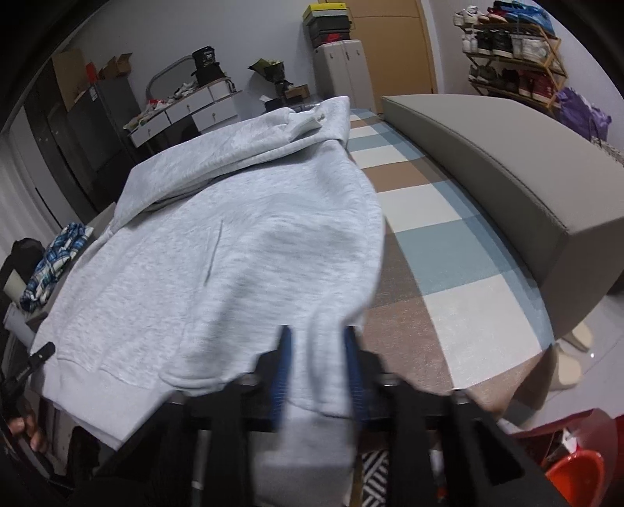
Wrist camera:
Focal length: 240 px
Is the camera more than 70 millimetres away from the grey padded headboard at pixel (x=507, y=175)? Yes.
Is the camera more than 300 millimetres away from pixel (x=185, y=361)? No.
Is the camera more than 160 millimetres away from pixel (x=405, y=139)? Yes.
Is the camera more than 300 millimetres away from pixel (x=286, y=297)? No.
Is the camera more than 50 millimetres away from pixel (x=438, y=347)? Yes.
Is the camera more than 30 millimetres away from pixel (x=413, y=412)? Yes.
